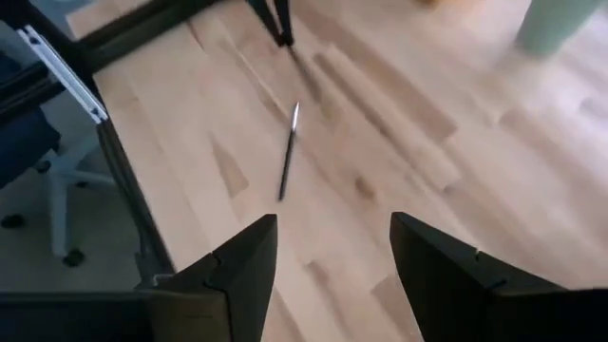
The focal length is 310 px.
**Along the hand's own axes, what displacement gets it to the green cup? [centimetres] Roughly is fine.**
right by 29 cm, up by 10 cm and forward by 32 cm

